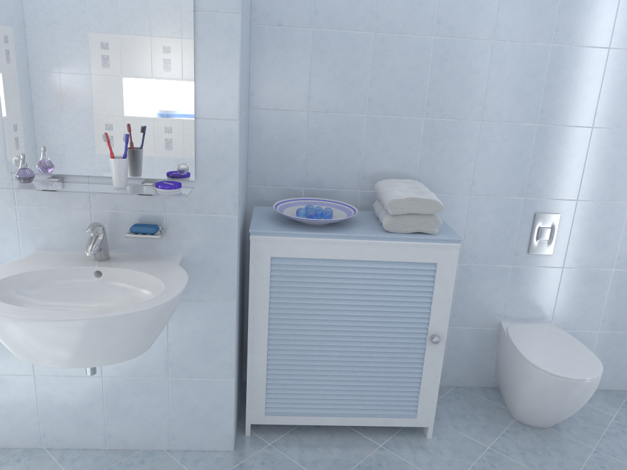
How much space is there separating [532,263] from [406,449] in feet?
3.45

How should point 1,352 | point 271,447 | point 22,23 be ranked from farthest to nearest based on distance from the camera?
1. point 271,447
2. point 1,352
3. point 22,23

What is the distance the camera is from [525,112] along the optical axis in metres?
2.37

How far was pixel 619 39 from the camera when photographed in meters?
2.30

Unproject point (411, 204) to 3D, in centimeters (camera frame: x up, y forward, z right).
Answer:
(11, 205, 37)

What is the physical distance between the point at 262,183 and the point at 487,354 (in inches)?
55.7

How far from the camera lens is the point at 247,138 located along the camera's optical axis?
2.27m

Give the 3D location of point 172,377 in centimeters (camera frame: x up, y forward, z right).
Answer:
(-55, 211, -55)

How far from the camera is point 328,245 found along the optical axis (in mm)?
2075

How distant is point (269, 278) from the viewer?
2103 mm

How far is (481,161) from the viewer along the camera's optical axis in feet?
7.96

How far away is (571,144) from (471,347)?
1074 mm

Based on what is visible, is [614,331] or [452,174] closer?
[452,174]

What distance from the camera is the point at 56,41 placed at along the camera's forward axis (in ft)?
5.63

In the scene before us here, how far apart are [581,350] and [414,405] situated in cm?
79

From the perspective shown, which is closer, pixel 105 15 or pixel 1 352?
pixel 105 15

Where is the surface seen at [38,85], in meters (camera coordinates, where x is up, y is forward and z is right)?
(0.48, 1.75, -0.89)

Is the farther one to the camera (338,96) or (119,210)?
(338,96)

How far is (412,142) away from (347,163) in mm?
301

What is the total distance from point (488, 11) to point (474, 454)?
6.06ft

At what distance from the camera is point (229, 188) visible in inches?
74.5

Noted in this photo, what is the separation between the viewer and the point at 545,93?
2350 mm

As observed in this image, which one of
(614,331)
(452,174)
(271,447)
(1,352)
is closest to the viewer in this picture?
(1,352)
